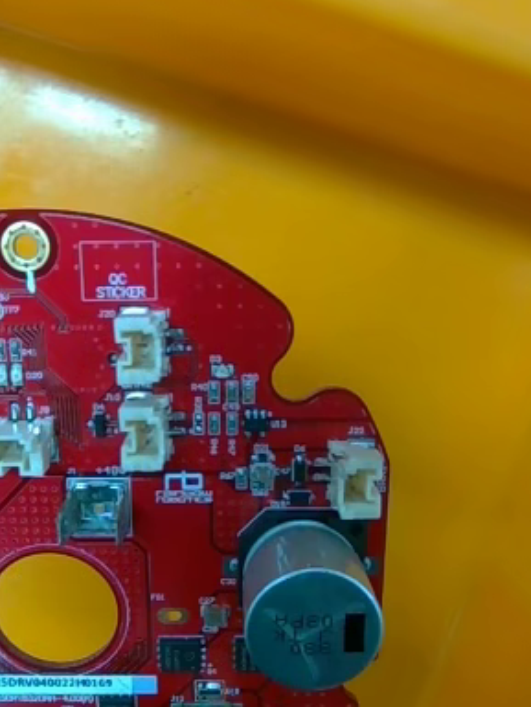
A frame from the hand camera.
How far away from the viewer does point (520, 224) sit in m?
0.178 m

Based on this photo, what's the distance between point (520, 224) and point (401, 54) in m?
0.075 m

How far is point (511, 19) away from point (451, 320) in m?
0.084 m

